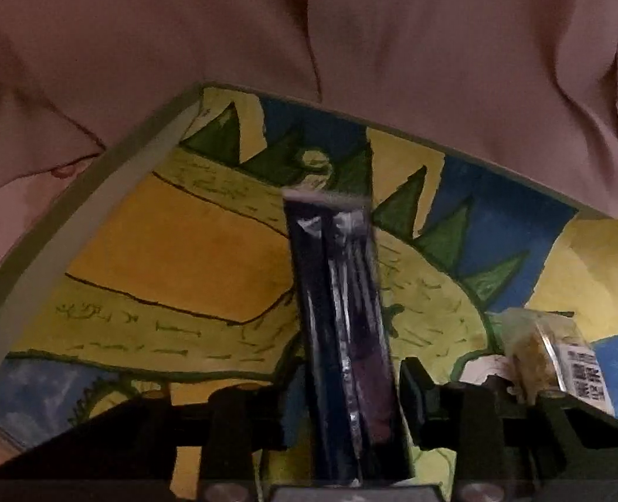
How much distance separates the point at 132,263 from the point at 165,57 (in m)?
0.163

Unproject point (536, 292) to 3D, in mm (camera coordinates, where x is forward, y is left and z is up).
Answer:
(238, -137, -25)

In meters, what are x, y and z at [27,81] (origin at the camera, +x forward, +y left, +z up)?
(0.256, 0.212, 0.125)

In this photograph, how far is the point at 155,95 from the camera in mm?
294

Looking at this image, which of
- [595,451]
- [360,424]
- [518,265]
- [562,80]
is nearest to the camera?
[595,451]

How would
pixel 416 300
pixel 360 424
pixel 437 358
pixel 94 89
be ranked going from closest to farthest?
pixel 360 424, pixel 437 358, pixel 416 300, pixel 94 89

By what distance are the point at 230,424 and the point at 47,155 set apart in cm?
25.4

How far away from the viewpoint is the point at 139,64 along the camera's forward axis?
27.8 centimetres

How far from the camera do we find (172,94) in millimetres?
297

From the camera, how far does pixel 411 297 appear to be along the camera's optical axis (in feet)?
0.736

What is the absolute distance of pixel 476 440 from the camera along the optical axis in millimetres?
72

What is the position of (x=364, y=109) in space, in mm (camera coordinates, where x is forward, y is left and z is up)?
(359, -46, 122)

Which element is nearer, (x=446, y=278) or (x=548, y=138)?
(x=446, y=278)

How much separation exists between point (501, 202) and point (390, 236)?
8.3 centimetres

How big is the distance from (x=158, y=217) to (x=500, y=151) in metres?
0.272

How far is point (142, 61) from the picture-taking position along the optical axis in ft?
0.912

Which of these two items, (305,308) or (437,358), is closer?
(305,308)

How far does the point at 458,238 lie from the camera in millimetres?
256

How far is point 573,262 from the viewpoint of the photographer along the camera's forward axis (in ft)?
0.829

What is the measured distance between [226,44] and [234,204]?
5.58 inches

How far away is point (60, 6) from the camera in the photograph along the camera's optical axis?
0.219 m

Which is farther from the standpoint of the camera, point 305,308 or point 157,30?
point 157,30

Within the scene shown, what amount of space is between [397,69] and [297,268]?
268 millimetres
